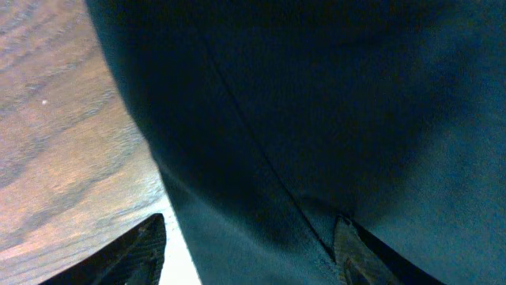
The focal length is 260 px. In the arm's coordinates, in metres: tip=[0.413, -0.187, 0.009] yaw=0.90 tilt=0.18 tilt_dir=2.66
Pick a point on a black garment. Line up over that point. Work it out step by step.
Black garment: pixel (315, 106)
Spot straight below the gripper: (251, 218)
Error right in the image ≈ 0.024 m
Error up in the image ≈ 0.046 m
Image right, in the arm's axes = (cos(yaw), sin(yaw)) = (cos(0.90), sin(0.90)) = (0.622, 0.783)
Image up, in the arm's axes = (-sin(yaw), cos(yaw)) = (-0.783, 0.622)
Move = error right × image right + error up × image up = 0.024 × (0.622, 0.783) + 0.046 × (-0.783, 0.622) = (-0.021, 0.047) m
New position = tip + move = (0.413, -0.187) + (-0.021, 0.047) = (0.392, -0.140) m
Length of the move = √((-0.021)² + 0.047²) = 0.051 m
Lined up before the move (within 0.02 m)? 0.051 ≥ 0.02, so no
